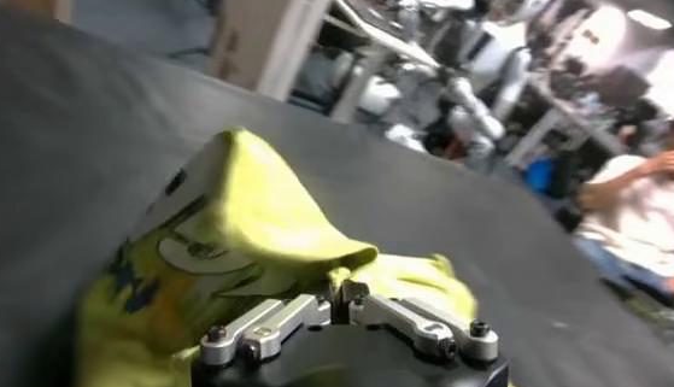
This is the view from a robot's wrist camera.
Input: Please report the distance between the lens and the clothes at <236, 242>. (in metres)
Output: 0.233 meters
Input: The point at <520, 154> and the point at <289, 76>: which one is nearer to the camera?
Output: the point at <289, 76>
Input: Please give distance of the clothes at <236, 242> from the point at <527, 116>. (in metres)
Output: 4.589 meters
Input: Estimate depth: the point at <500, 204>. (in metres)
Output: 0.797 meters
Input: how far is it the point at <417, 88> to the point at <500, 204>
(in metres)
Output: 3.889 meters
